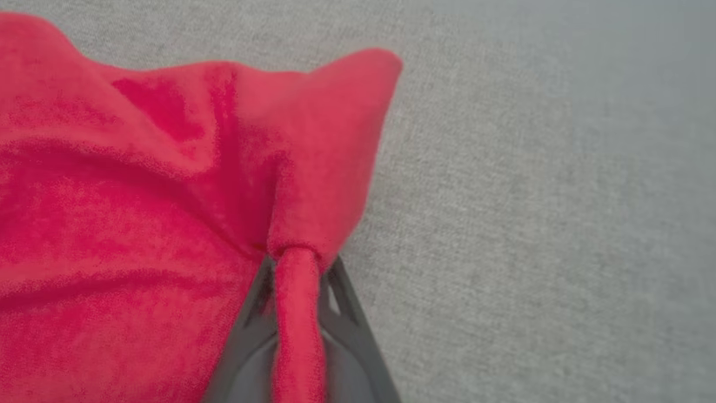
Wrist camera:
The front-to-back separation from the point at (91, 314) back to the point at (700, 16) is 6.6 inches.
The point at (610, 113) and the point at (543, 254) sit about 3.2 inches from each other.
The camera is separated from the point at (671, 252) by 5.4 inches.
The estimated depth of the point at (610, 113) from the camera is 7.0 inches.
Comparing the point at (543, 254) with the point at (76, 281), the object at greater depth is the point at (543, 254).
